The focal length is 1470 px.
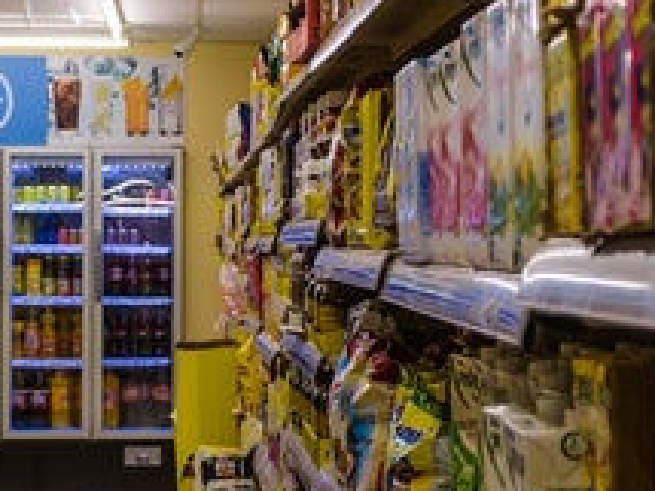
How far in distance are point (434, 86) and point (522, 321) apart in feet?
2.14

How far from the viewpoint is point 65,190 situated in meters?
9.28

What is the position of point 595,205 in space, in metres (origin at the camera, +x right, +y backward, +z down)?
(0.21, -1.13, -0.03)

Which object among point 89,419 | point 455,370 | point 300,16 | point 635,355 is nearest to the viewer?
point 635,355

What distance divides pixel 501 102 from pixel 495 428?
13.6 inches

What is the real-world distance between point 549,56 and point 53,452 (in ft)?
27.0

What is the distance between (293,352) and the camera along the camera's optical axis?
11.5 feet

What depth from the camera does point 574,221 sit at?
3.96 ft

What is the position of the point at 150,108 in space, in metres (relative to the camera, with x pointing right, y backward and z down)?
(-1.17, -9.69, -0.91)

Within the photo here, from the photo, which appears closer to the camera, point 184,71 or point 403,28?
point 403,28

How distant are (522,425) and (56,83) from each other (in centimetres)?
842

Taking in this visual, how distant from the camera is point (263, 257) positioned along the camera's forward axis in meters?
5.00

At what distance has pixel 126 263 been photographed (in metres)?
9.27

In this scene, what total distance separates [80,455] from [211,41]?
310 cm

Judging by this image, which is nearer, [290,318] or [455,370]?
[455,370]

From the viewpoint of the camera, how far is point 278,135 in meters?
4.26

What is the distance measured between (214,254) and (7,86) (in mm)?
1825

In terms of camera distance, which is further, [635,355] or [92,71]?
[92,71]

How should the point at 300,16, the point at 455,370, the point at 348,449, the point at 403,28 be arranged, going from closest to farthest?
the point at 455,370
the point at 348,449
the point at 403,28
the point at 300,16

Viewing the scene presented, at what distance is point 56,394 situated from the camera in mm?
9150

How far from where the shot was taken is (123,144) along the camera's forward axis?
9.36 m

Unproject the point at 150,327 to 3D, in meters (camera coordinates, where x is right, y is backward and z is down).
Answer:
(-1.13, -9.29, 0.52)

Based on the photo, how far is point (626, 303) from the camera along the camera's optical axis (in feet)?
3.33
